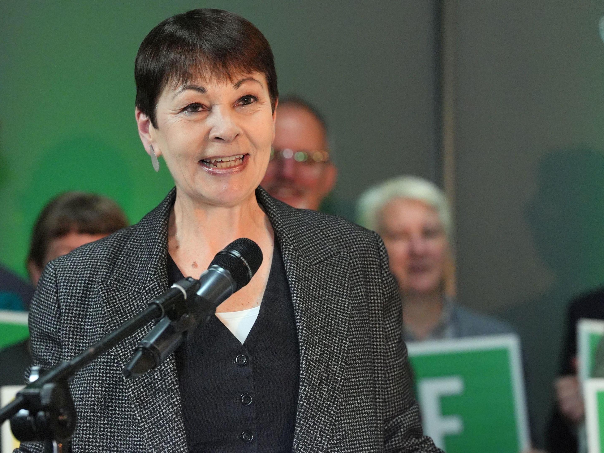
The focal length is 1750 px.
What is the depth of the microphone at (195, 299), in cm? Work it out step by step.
Opposite edges: (123, 371), (257, 244)
True size across the view ≈ 28.8 cm
Size in pixels = √((257 - 123)² + (371 - 244)²) = 185 px
Depth = focal length · true size / size in pixels = 1750 · 28.8 / 185 = 272.4 cm
